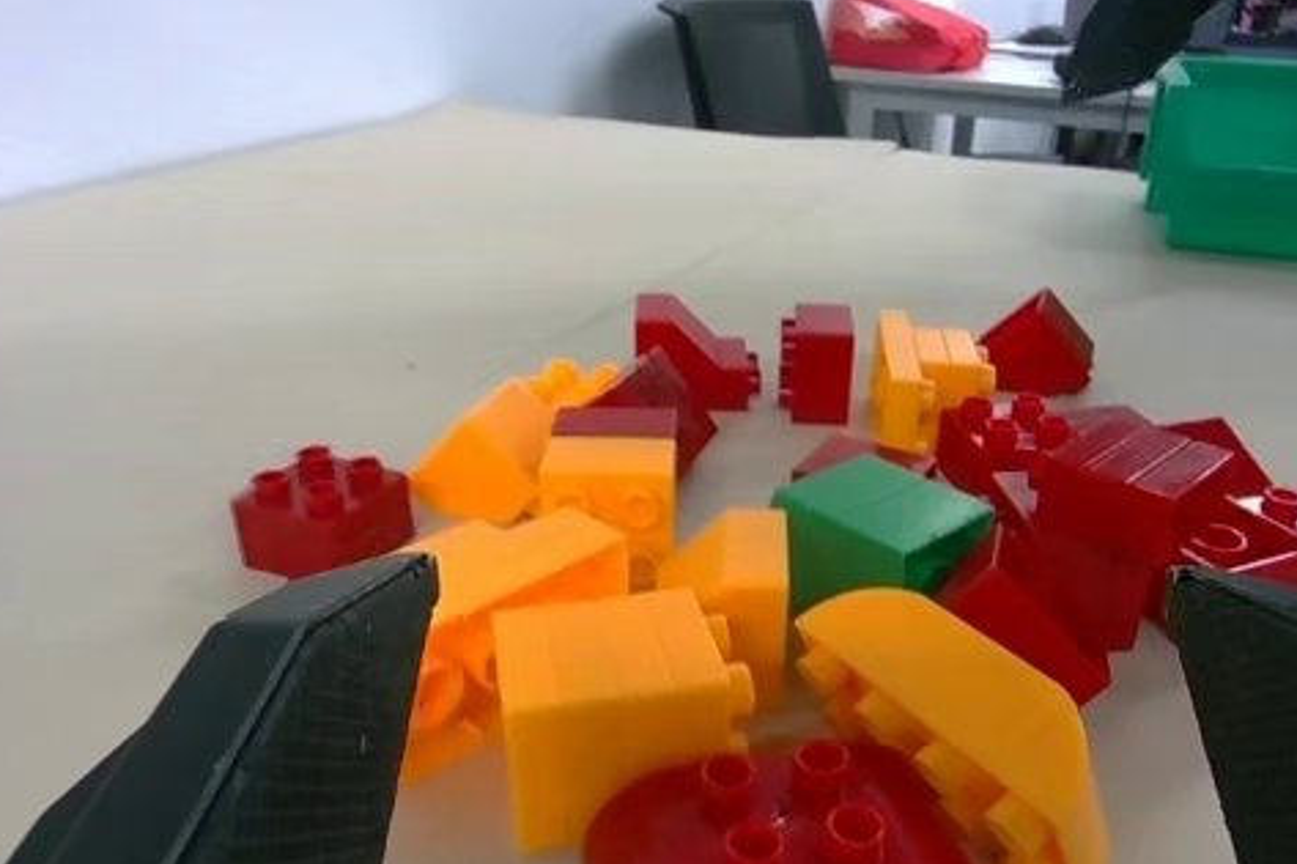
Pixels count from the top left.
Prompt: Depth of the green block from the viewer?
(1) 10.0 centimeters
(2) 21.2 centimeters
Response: 2

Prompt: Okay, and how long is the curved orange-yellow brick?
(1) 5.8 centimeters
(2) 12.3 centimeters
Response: 1

